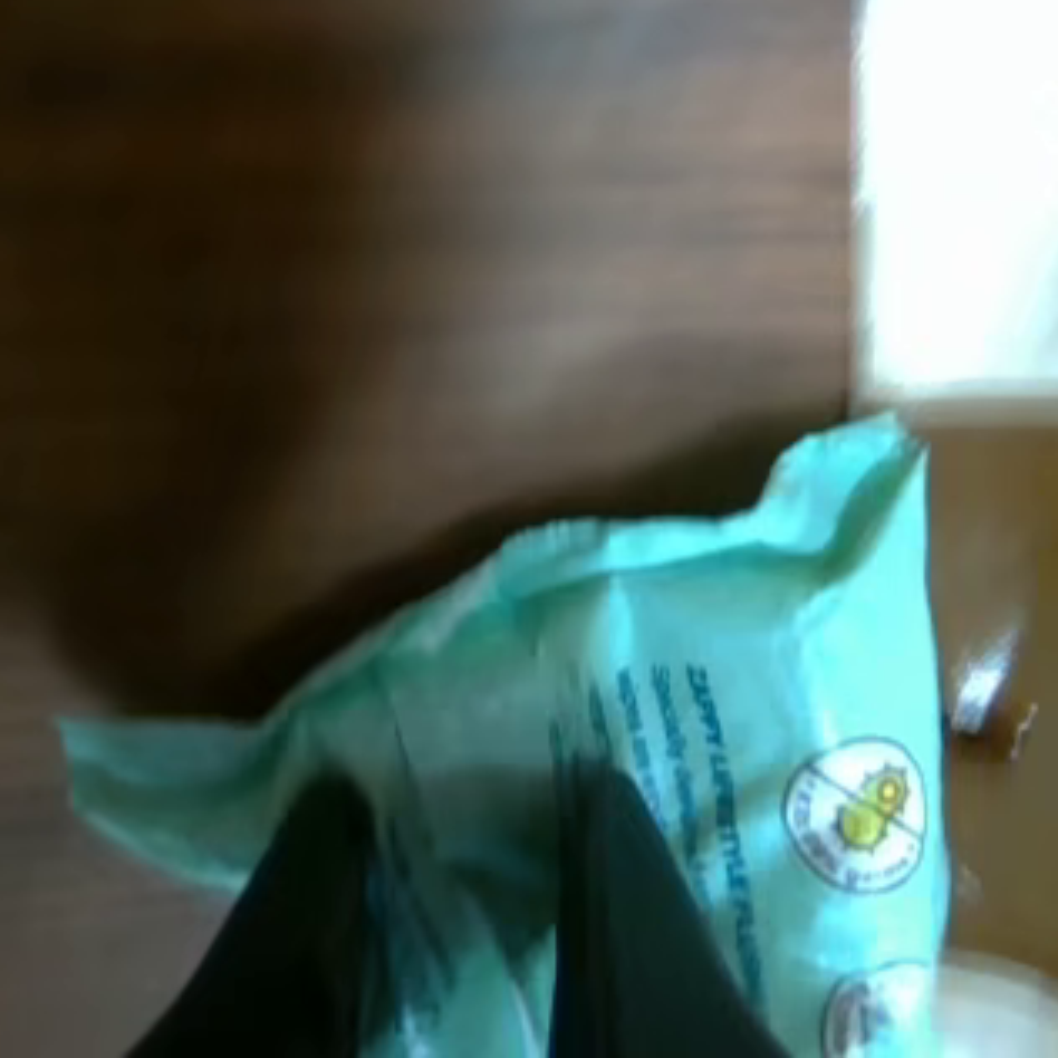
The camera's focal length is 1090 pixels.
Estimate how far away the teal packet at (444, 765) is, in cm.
10.1
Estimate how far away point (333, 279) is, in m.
0.092
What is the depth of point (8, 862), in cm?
11.3
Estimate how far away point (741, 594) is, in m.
0.094
